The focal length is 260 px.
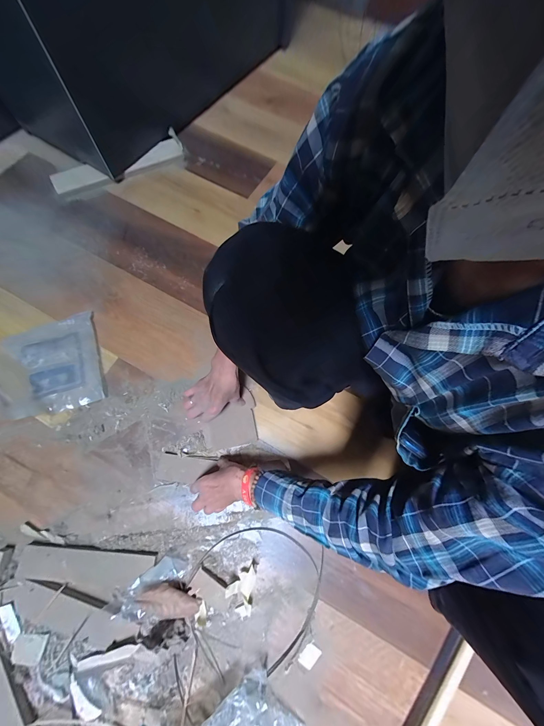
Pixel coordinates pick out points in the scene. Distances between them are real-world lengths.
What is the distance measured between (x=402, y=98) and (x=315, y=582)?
2.278ft

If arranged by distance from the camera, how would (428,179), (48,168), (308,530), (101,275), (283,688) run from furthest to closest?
(48,168) → (101,275) → (283,688) → (308,530) → (428,179)

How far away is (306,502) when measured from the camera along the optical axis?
36.0 cm

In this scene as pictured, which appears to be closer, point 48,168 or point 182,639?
point 182,639

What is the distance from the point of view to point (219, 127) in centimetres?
93.5

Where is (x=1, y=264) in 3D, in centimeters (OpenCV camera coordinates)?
(-72.5, -26.3, 69.8)

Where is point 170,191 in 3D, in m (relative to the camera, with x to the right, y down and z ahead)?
(-0.313, -0.526, 0.801)

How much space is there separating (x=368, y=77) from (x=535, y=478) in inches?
11.30

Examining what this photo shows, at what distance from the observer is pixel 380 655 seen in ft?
1.580

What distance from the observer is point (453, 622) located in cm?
31.7

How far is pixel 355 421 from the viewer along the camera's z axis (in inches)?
23.95

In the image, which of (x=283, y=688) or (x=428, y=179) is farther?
(x=283, y=688)

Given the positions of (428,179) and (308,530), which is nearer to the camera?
(428,179)

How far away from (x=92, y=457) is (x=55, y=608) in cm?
25.4

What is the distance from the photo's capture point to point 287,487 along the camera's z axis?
1.282ft

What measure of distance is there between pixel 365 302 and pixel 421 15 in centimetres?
17.3

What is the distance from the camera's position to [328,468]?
57.2cm

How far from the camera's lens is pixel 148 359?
0.623m

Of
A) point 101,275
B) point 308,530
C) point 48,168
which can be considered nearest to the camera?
point 308,530

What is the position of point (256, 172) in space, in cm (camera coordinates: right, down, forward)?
(-5.2, -63.1, 86.2)

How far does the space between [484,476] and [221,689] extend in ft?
1.973

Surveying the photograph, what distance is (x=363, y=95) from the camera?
0.175 m

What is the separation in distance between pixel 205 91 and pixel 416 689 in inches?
66.78
